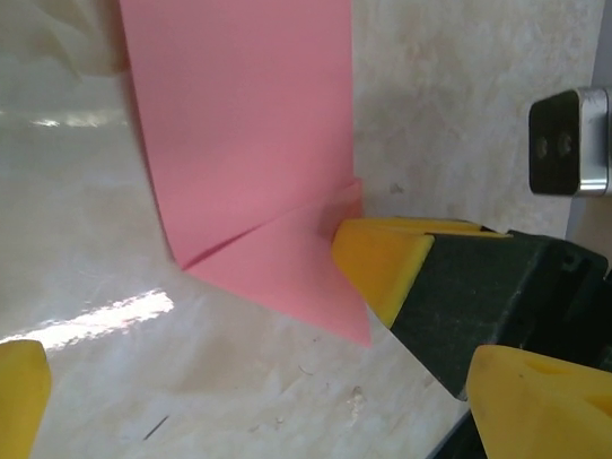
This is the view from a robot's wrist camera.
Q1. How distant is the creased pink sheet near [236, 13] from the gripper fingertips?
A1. about 0.106m

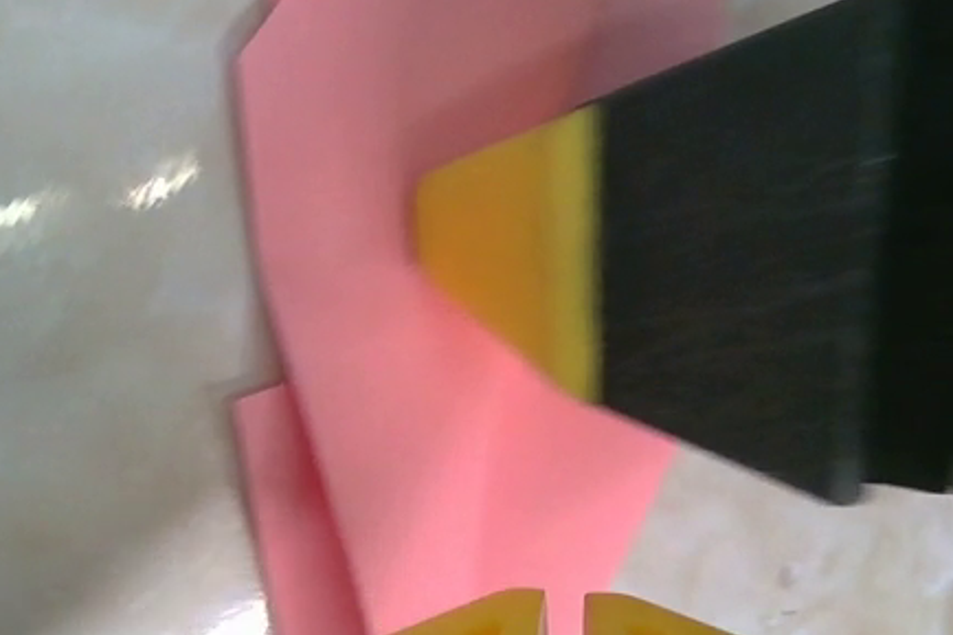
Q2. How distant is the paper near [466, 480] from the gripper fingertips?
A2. about 0.048m

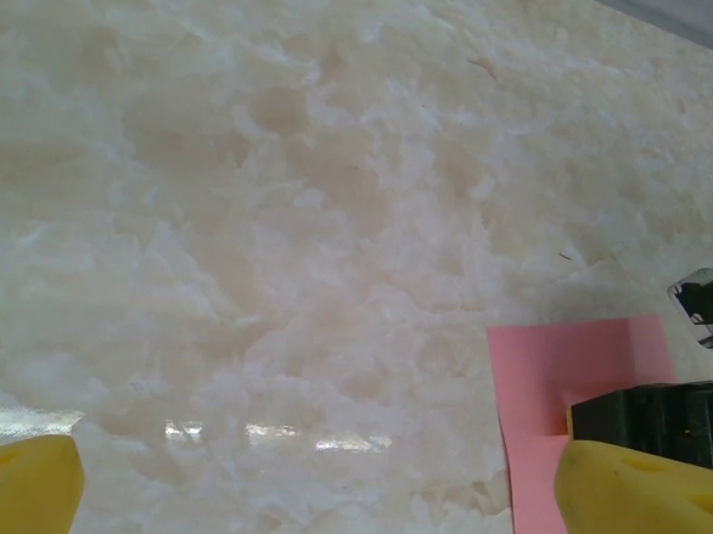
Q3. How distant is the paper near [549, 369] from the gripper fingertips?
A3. about 0.288m

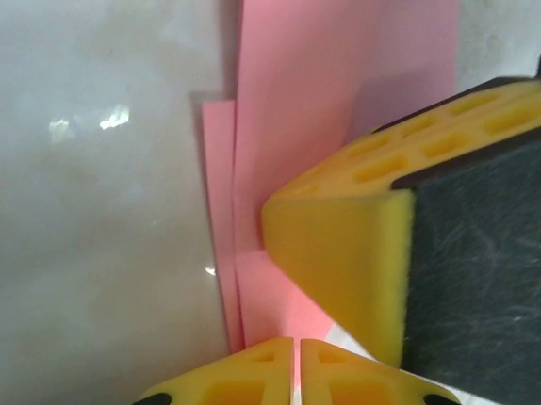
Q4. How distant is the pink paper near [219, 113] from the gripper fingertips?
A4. about 0.061m

